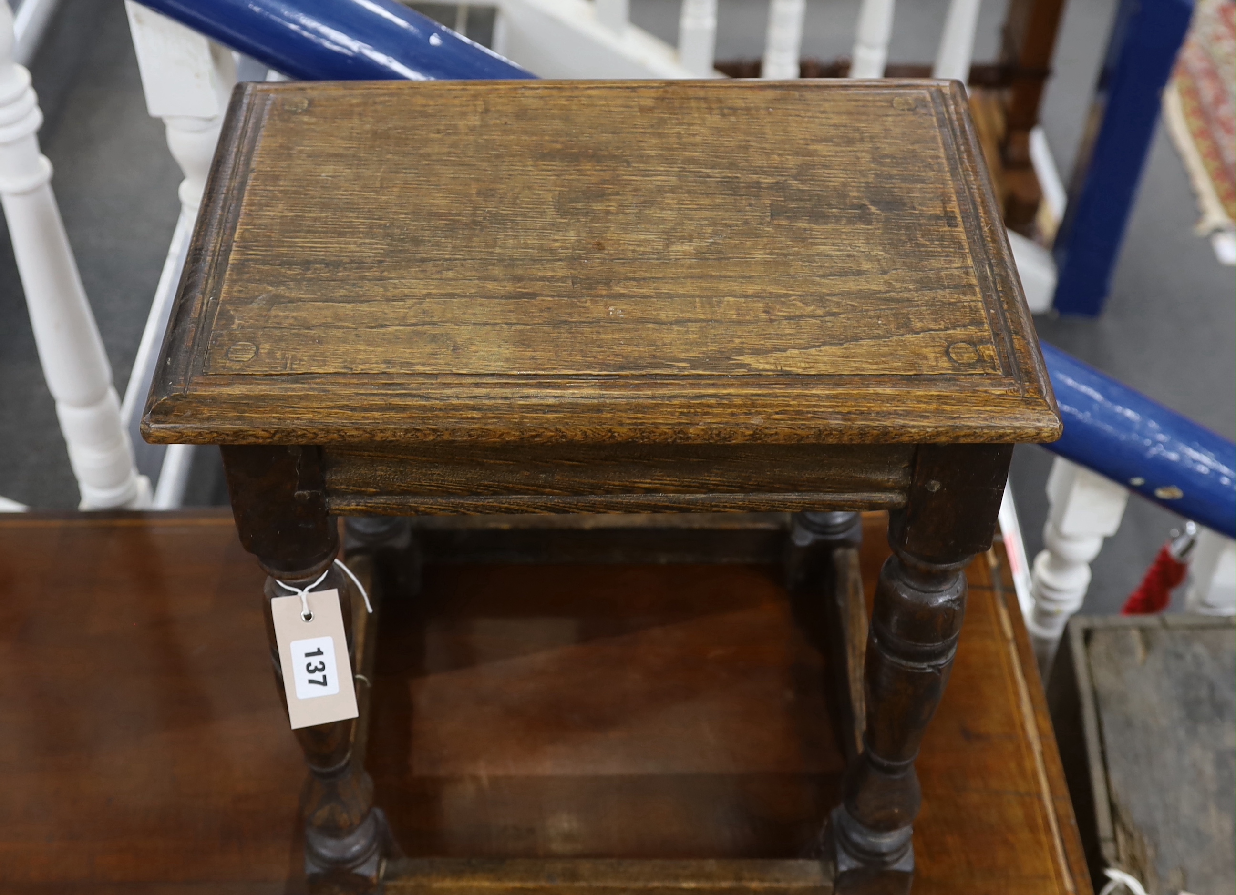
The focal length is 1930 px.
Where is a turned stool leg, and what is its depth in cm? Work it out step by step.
Location: (911, 655)
Edges: (855, 893), (963, 444)
Apparent span = √((963 − 855)² + (893 − 444)²) = 462 px
Actual span ≈ 25.8 cm
Distance = focal length × actual span / apparent span = 1930 × 25.8 / 462 = 107.8 cm
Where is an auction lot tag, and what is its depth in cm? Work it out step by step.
Location: (314, 659)
Edges: (305, 595), (324, 724)
Apparent span = √((324 − 305)² + (724 − 595)²) = 130 px
Actual span ≈ 7.2 cm
Distance = focal length × actual span / apparent span = 1930 × 7.2 / 130 = 106.9 cm
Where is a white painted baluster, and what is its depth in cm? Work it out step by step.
Location: (1070, 548)
Edges: (1041, 669), (1090, 472)
Apparent span = √((1090 − 1041)² + (669 − 472)²) = 203 px
Actual span ≈ 15.6 cm
Distance = focal length × actual span / apparent span = 1930 × 15.6 / 203 = 148.3 cm
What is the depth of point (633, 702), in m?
1.315
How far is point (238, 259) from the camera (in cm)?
103.1
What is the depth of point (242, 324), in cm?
99.9
